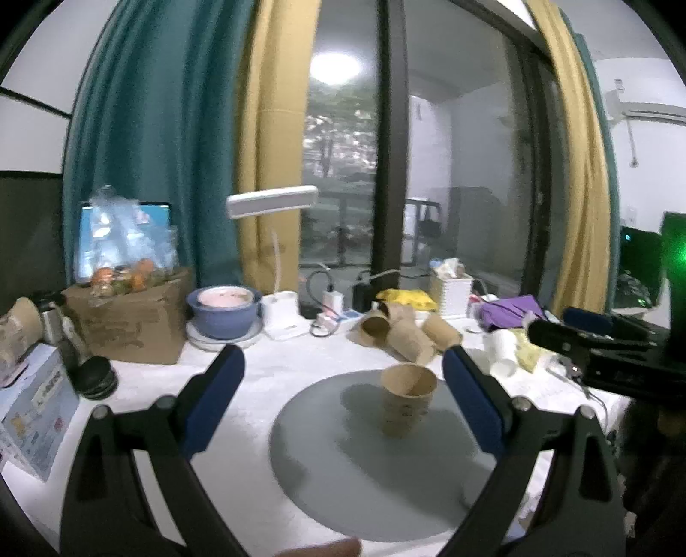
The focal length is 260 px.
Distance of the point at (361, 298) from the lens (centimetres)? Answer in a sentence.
The distance between the lens and the point at (361, 298) is 65.2 centimetres.
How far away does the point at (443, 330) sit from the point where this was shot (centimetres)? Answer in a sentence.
From where the picture was taken, the point at (443, 330) is about 51.0 centimetres away.
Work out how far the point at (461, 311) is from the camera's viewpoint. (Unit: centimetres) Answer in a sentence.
Relative to the camera, the point at (461, 311) sits at a depth of 68.4 centimetres.
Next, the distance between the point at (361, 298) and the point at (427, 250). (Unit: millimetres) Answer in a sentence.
Measured in 3D, the distance from the point at (361, 298) to the point at (427, 250) is 367 millimetres.
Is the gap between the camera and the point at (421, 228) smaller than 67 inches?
Yes
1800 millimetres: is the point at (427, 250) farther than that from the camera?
No
